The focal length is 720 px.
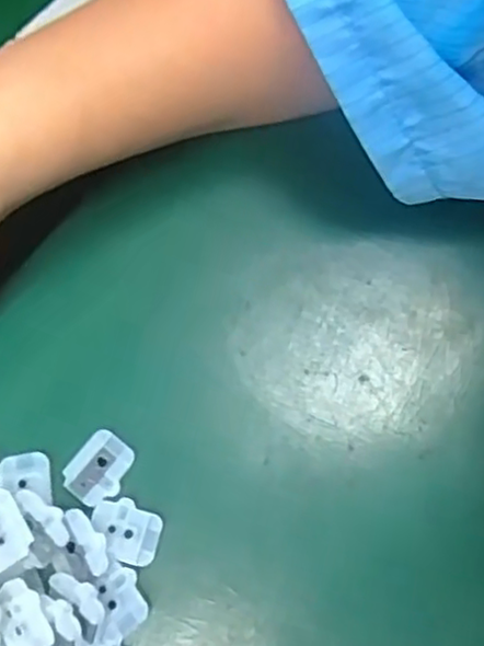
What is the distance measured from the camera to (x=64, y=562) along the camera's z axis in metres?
0.219

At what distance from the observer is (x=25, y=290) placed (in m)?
0.264

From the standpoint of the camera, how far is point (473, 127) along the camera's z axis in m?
0.221

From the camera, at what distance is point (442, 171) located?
0.232m

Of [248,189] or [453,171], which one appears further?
[248,189]

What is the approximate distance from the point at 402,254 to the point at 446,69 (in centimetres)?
8.1

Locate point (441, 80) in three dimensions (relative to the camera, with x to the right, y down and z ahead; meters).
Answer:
(0.060, -0.073, 0.213)

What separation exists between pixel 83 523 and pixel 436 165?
157mm

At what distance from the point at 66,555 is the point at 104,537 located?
12mm

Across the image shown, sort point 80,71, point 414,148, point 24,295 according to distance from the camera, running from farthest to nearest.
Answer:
point 24,295
point 414,148
point 80,71

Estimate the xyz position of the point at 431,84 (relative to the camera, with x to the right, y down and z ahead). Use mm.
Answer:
(57, -72, 214)

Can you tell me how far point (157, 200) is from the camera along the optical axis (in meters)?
0.272

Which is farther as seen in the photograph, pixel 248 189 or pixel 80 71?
pixel 248 189

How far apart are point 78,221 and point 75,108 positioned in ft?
0.223

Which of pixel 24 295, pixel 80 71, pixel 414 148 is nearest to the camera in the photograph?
pixel 80 71

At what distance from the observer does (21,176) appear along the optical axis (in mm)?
207

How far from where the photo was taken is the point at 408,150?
229mm

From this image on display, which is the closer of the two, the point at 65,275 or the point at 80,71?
the point at 80,71

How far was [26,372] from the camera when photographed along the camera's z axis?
263 mm

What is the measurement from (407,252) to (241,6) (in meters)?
0.113

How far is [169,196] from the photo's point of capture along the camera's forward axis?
0.272 m

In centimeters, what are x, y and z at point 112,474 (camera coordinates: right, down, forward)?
(-4.1, 4.7, 23.0)
